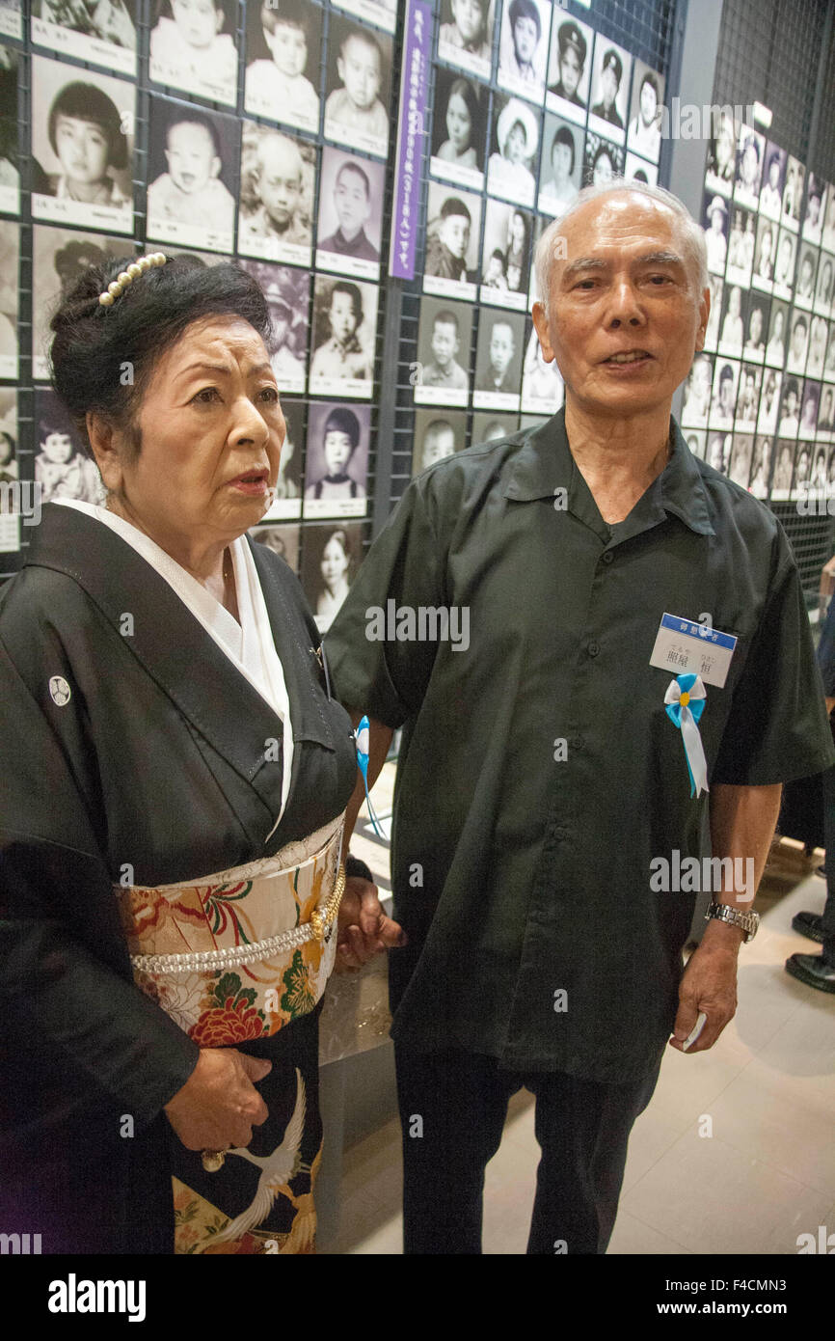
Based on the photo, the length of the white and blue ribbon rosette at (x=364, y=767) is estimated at 13 centimetres.
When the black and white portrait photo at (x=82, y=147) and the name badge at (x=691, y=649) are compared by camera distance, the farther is the black and white portrait photo.
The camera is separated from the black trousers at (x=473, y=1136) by 136 centimetres.
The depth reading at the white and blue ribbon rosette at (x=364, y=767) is 135 centimetres.
